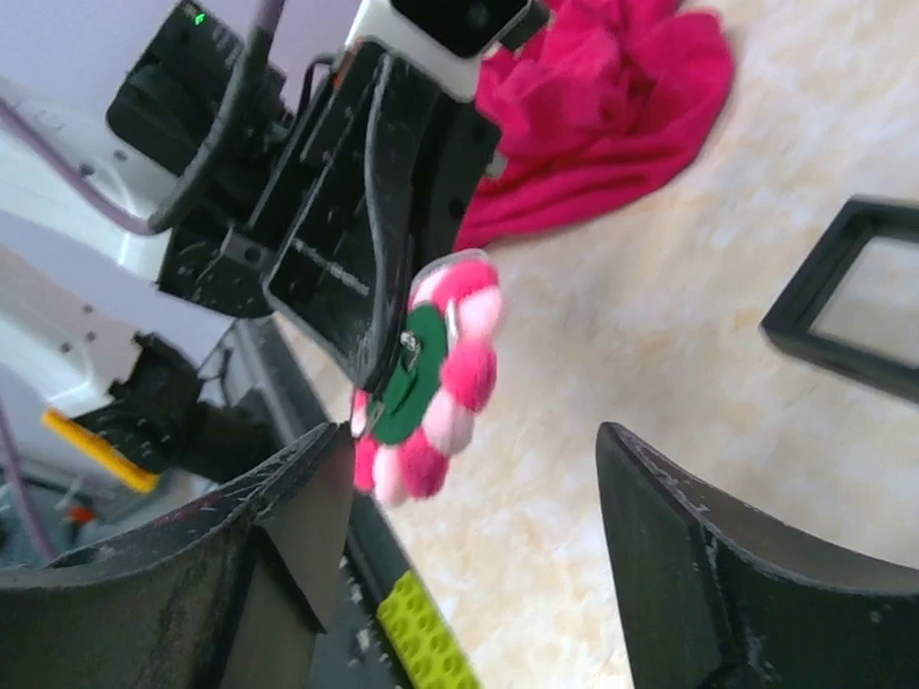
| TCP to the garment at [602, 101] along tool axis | 25.8cm. |
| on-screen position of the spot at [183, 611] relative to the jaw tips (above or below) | Below. |
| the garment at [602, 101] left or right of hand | Right. |
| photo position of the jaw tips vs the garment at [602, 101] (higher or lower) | Lower. |
